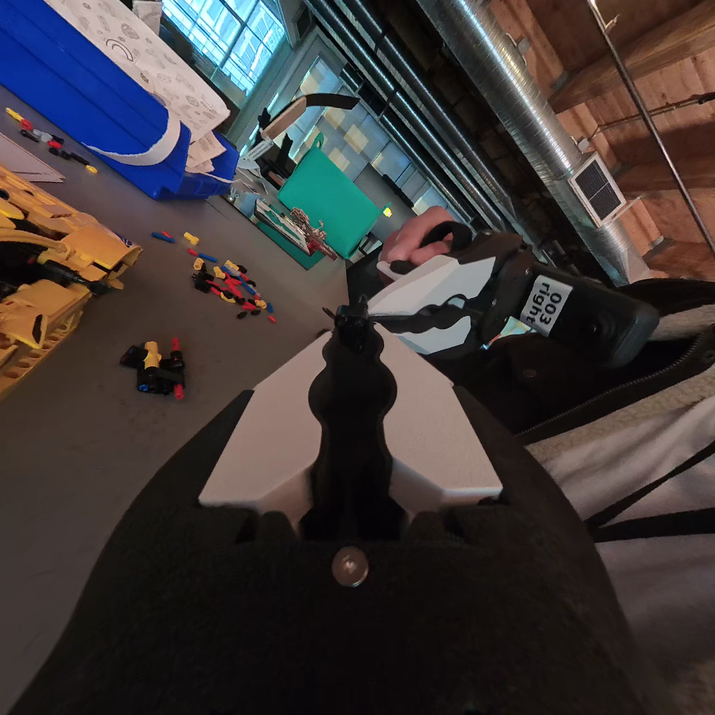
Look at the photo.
> Find the distance between the surface at (165, 225) and the camera. In mm, please.
It's about 366mm away.
> Compare the depth of the surface at (11, 664) and the surface at (180, 548). Which is farther?
The surface at (11, 664) is the more distant one.
> i need the depth for the surface at (458, 100)
In mm, please.
The surface at (458, 100) sits about 4456mm away.
